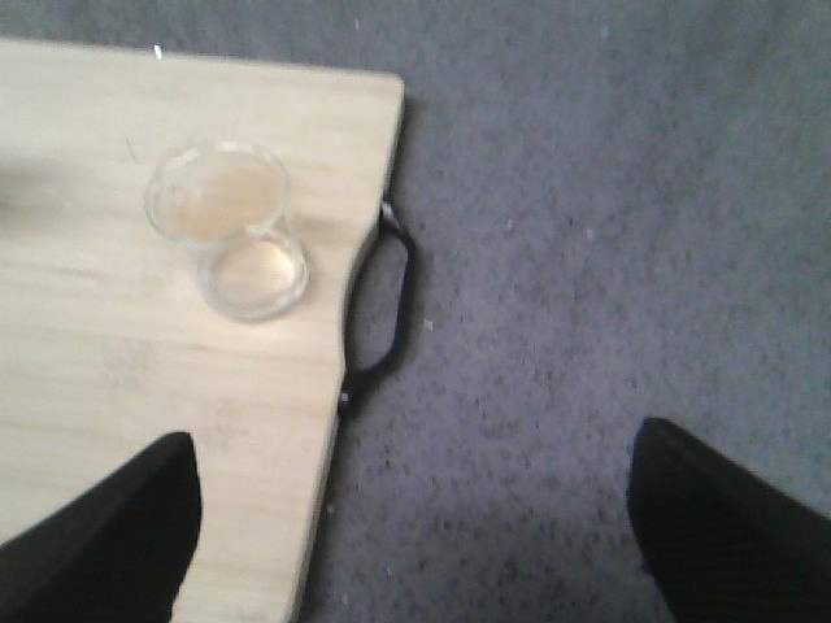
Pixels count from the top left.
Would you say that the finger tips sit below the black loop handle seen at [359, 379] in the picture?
yes

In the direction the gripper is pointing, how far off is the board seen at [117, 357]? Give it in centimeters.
13.0 centimeters

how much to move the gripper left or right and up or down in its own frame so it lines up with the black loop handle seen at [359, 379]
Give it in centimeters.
2.3 centimeters to the left, 4.9 centimeters down

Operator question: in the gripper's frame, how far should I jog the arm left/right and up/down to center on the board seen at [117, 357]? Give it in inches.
4.6 inches to the left, 1.5 inches down

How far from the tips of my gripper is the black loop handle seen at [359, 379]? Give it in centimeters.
13.9 centimeters

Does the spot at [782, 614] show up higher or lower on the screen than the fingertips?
lower

